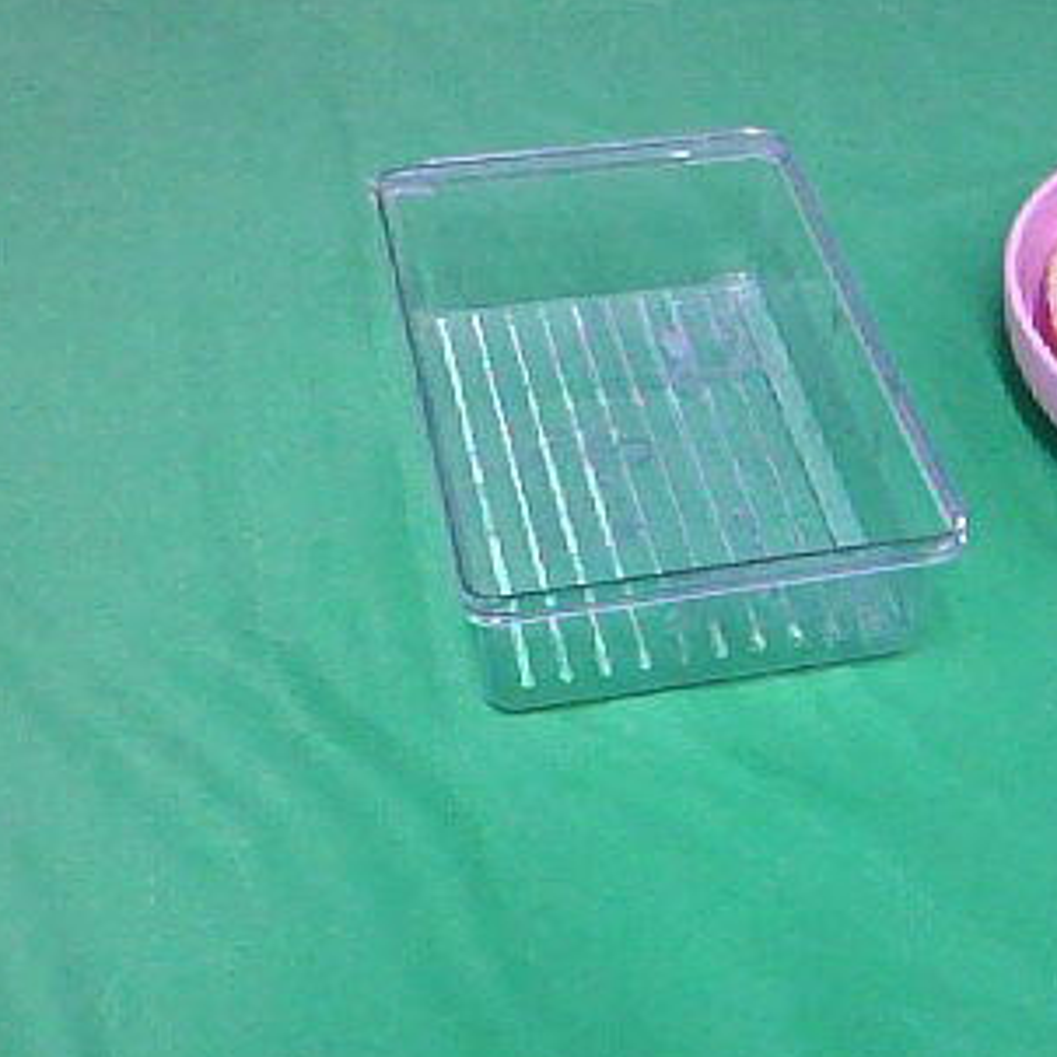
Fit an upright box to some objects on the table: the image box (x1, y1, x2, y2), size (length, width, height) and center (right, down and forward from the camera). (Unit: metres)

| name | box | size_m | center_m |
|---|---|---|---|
| clear plastic tray | [374, 130, 966, 710] | [0.193, 0.132, 0.048] | [0.036, -0.037, 0.518] |

